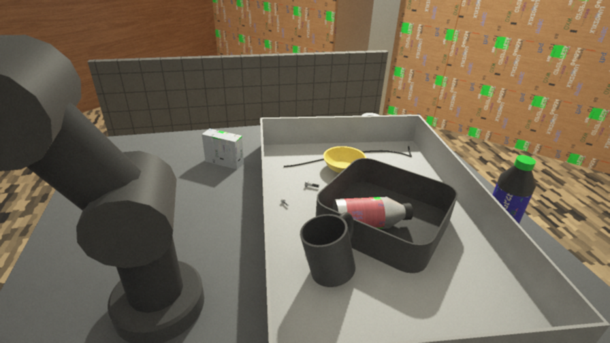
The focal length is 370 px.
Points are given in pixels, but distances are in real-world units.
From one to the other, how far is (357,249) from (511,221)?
0.252 meters

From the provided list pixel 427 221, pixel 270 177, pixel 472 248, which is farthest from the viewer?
pixel 270 177

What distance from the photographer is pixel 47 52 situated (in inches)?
13.82

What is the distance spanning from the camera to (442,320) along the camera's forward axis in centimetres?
51.7

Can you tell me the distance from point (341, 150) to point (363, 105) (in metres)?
0.523

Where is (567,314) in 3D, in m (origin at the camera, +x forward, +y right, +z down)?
(0.492, 0.349, 0.191)

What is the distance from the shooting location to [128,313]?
0.473 m

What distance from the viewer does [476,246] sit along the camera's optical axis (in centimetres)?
64.3

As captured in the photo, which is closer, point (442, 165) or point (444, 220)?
point (444, 220)

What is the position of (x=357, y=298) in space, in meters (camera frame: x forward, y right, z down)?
(0.543, 0.077, 0.186)

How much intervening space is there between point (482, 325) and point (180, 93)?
3.342 feet

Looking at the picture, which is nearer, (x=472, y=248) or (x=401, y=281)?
(x=401, y=281)

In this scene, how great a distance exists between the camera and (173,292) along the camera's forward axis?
0.484 metres

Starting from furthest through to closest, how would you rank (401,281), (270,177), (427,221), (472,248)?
(270,177)
(427,221)
(472,248)
(401,281)

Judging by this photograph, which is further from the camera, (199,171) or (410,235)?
(199,171)

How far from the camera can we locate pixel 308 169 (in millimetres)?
836

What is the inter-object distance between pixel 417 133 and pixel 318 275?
1.773ft

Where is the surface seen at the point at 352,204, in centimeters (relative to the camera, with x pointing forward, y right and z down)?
(63.8, 8.3, 5.7)

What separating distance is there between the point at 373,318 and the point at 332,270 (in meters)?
0.085

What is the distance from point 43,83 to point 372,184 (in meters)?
0.607

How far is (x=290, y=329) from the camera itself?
0.497 m

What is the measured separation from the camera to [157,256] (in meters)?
0.410

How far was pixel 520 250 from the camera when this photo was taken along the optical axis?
57.8cm
